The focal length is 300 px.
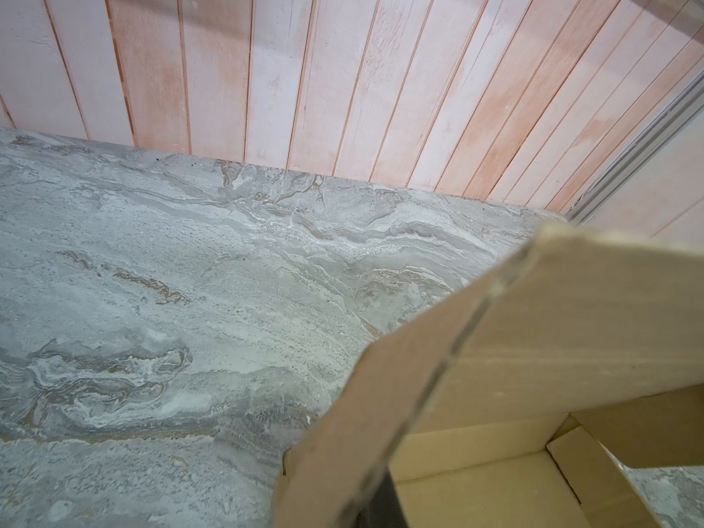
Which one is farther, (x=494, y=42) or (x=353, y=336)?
(x=494, y=42)

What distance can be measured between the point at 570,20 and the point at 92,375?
691 mm

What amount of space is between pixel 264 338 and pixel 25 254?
8.71 inches

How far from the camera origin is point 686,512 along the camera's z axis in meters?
0.31

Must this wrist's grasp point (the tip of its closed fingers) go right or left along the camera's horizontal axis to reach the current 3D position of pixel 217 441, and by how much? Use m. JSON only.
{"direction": "left", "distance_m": 0.103}

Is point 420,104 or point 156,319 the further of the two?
point 420,104

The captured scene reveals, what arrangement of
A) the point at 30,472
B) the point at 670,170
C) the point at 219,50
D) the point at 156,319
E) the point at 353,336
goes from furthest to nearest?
the point at 670,170 → the point at 219,50 → the point at 353,336 → the point at 156,319 → the point at 30,472

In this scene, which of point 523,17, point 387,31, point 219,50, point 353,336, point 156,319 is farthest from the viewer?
point 523,17

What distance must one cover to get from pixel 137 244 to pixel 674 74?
0.89 meters

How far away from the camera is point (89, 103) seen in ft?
1.20

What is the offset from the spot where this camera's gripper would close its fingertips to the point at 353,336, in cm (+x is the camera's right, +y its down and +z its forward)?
(0.1, 2.0, 22.7)

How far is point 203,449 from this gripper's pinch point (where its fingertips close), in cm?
18.4

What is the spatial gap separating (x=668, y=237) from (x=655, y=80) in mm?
281

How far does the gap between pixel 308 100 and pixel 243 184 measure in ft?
0.47

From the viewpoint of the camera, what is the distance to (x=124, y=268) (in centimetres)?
28.9

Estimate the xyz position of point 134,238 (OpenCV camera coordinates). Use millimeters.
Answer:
(-226, -24, 313)

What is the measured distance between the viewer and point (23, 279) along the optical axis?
10.06 inches

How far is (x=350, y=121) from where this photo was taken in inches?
18.04

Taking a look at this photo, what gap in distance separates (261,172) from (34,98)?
254mm

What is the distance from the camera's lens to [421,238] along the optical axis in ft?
1.54

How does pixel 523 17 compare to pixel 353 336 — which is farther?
pixel 523 17

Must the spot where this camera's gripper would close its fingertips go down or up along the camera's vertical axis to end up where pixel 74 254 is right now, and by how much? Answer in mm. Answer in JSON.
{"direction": "up", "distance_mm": 62}

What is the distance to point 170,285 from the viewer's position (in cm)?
29.3

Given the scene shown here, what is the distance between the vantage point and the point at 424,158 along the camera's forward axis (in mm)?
535

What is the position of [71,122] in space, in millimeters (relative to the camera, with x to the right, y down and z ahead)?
(-344, -163, 374)

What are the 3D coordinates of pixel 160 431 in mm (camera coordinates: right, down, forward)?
(-141, 116, 218)

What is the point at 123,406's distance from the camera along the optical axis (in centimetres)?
22.1
